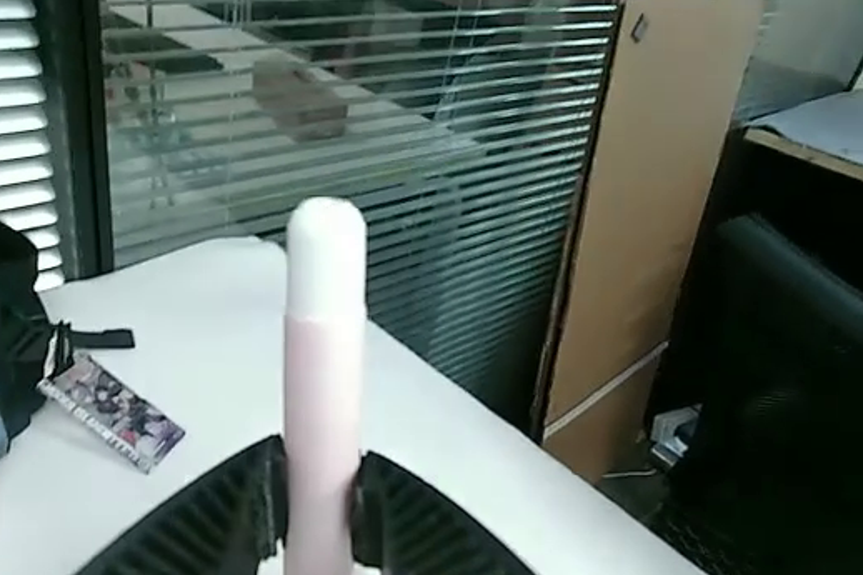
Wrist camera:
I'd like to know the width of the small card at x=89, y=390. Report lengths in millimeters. 38 millimeters
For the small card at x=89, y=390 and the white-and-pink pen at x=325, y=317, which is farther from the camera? The small card
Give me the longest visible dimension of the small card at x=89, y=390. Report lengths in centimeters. 9.1 centimeters
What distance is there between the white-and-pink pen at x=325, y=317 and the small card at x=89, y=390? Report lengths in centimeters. 44.8 centimeters
